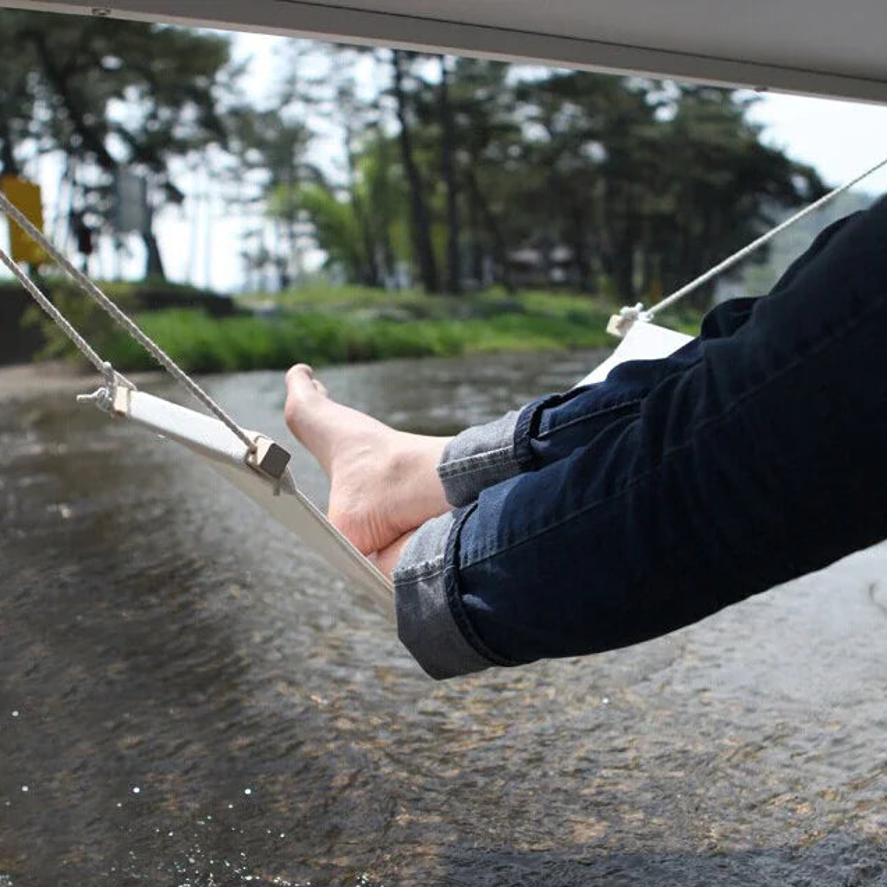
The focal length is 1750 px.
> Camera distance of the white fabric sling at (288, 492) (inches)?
Approximately 93.2 inches.
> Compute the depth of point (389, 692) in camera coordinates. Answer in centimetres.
Approximately 323.3 centimetres.
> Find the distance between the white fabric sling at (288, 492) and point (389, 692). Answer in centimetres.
Approximately 96.3 centimetres.
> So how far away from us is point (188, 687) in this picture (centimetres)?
Approximately 332.7 centimetres.
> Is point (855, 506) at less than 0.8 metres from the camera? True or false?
False.
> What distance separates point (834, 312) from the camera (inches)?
Approximately 73.8 inches.
